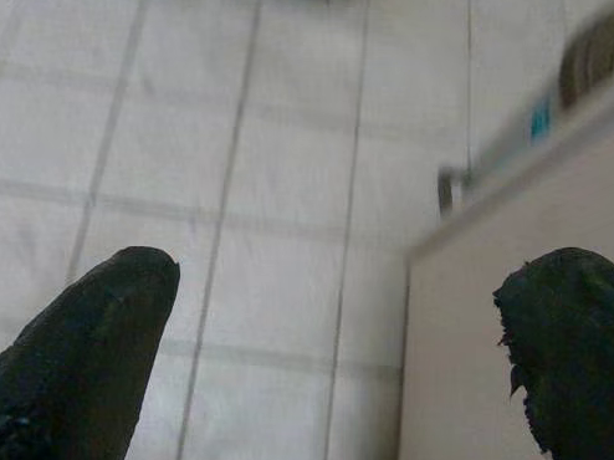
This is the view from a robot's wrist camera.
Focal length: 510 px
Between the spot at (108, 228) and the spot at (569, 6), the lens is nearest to the spot at (108, 228).
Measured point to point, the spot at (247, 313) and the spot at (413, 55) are 553 mm apart.
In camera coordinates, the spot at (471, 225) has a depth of 517 mm.
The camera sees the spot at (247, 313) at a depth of 751 mm.
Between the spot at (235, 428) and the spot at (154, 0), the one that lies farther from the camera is the spot at (154, 0).
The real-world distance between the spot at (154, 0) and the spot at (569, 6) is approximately 795 mm.
